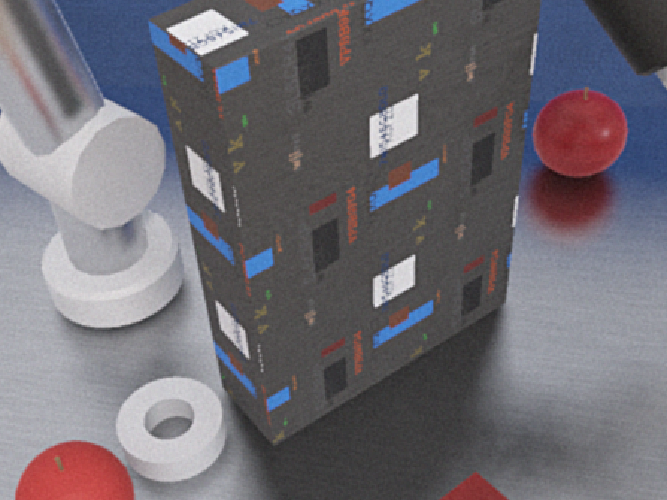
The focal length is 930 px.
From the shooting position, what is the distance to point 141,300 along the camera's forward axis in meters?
0.638

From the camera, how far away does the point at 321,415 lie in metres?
0.583

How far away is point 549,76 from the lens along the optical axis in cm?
109.5

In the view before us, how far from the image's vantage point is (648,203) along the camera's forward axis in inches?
28.28

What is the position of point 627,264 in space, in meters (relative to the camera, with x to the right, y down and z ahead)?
(0.201, 0.011, 0.672)

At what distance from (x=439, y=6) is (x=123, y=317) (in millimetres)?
315

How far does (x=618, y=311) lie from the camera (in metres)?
0.641

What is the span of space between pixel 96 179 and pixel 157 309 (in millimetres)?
124

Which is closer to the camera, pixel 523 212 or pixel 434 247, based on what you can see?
pixel 434 247

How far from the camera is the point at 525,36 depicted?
0.507m

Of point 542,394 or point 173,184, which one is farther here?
point 173,184

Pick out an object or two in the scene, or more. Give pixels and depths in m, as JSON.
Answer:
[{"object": "box", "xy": [352, 154], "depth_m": 0.471}]

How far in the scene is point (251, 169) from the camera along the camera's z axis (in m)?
0.432

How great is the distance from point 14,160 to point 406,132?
10.40 inches

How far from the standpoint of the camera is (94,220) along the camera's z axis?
1.902 feet

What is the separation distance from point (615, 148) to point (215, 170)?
1.241 feet

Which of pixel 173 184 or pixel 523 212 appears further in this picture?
pixel 173 184

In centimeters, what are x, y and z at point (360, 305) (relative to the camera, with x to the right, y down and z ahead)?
(1.5, 3.2, 54.5)
